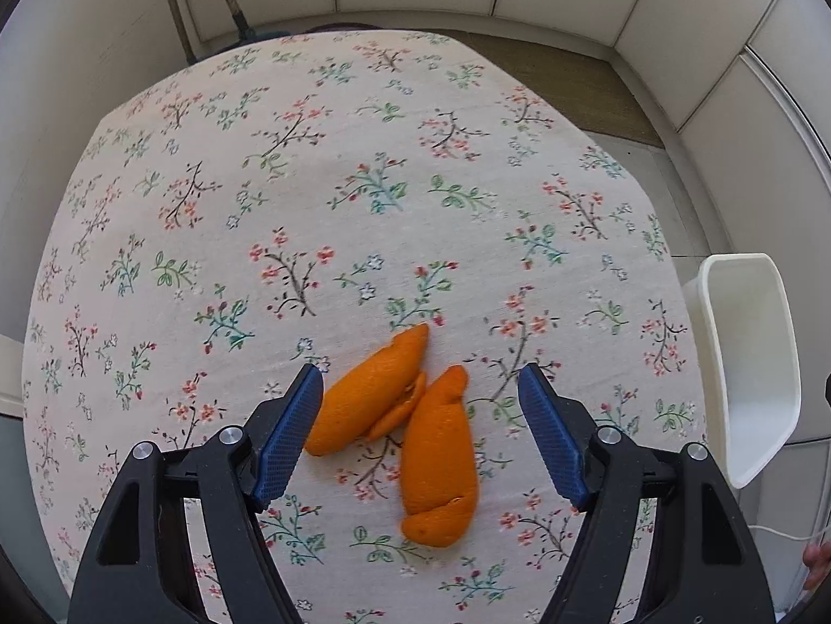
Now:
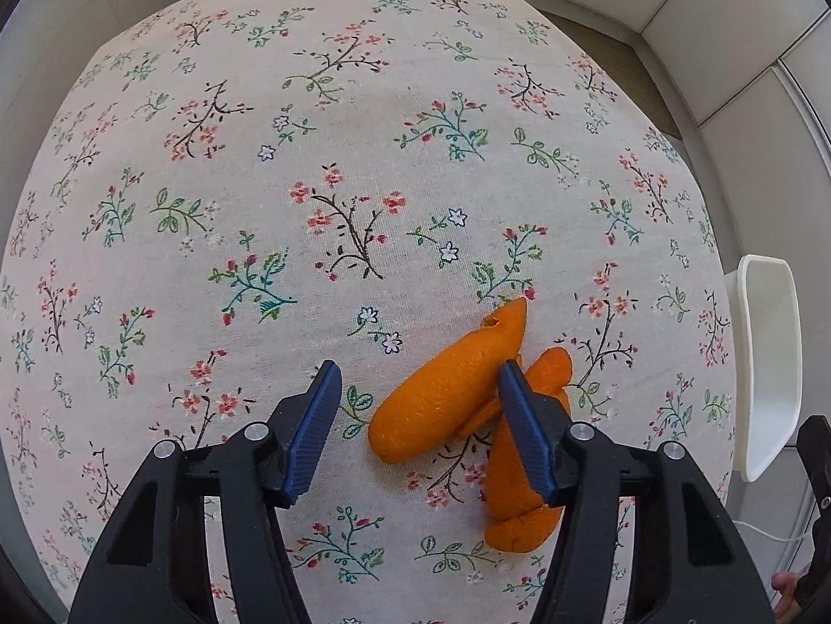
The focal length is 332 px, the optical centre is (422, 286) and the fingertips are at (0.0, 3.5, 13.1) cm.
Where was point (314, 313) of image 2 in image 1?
[267, 343]
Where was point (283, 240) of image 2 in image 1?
[245, 289]
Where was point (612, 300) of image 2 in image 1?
[527, 320]
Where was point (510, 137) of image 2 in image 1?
[427, 185]
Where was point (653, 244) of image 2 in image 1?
[580, 262]
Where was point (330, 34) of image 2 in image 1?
[281, 112]
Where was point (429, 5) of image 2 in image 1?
[366, 69]
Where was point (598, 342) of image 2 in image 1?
[512, 359]
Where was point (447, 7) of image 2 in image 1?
[382, 69]
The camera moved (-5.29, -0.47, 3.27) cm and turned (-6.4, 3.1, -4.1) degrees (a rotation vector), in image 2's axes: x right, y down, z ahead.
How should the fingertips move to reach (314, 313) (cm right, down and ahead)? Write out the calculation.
Same point in image 1: (267, 343)
Lens distortion: too large to triangulate
Depth by eye: about 13.6 cm
Right of the camera: about -4.6 cm
Down from the camera: about 1.1 cm
Offset = (right, down, depth) - fingertips = (-4.6, 1.1, 13.6) - (0.0, 3.5, 13.1) = (-4.6, -2.4, 0.5) cm
Between the fingers? no
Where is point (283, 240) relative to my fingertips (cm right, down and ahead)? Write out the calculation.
Same point in image 1: (245, 289)
Lens distortion: too large to triangulate
Depth by eye: about 14.0 cm
Right of the camera: about -6.3 cm
Down from the camera: about -2.1 cm
Offset = (right, down, depth) - fingertips = (-6.3, -2.1, 14.0) - (0.0, 3.5, 13.1) = (-6.3, -5.6, 0.9) cm
Between the fingers? no
